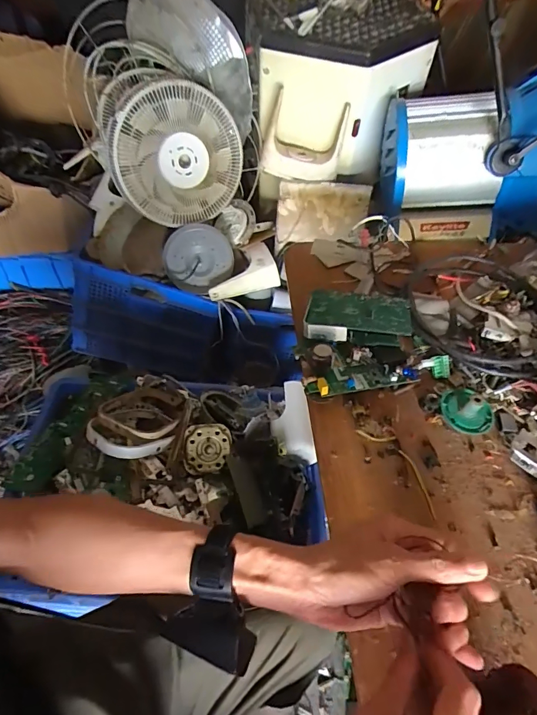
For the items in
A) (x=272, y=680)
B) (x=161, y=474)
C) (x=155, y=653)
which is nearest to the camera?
(x=155, y=653)

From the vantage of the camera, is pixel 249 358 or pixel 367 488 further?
pixel 249 358

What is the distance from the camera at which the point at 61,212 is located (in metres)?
1.305

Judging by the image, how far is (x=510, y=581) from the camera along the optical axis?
420 mm

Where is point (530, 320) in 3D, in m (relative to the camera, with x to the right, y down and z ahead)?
(0.412, -0.059, 0.642)

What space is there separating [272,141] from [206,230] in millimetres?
291

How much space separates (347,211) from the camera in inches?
44.74

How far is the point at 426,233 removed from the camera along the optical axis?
1.044 meters

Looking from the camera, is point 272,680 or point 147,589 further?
point 272,680

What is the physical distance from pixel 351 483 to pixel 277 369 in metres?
0.886

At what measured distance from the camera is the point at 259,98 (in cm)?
110.7

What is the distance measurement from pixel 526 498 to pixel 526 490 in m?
0.011

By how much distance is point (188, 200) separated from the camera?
112.4 cm

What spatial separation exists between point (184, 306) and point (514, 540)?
3.134ft

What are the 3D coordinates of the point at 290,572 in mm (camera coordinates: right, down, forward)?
(17, 164, 311)

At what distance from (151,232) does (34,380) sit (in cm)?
62.7

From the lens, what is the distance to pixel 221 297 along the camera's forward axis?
3.744ft

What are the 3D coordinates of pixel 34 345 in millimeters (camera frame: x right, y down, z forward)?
(-796, -41, 1392)

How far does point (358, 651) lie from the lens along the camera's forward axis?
0.375 meters

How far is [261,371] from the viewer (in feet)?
4.588

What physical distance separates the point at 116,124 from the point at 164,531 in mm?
976

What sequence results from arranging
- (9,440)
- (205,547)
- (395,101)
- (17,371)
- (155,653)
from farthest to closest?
(17,371)
(9,440)
(395,101)
(155,653)
(205,547)

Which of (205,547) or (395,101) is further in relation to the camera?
(395,101)
